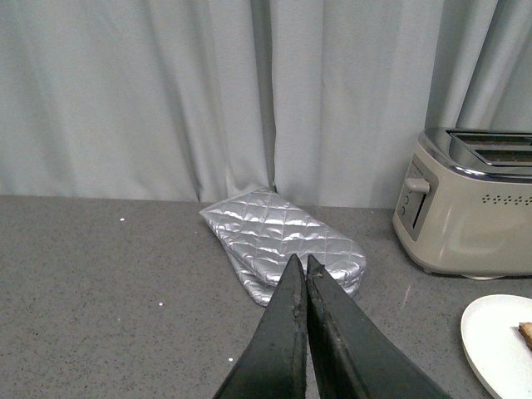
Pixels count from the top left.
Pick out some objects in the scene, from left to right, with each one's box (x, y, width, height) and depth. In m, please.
1. silver padded pouch: [200, 188, 166, 118], 0.551 m
2. beige toaster: [392, 128, 140, 150], 0.437 m
3. white plate: [461, 295, 71, 104], 0.406 m

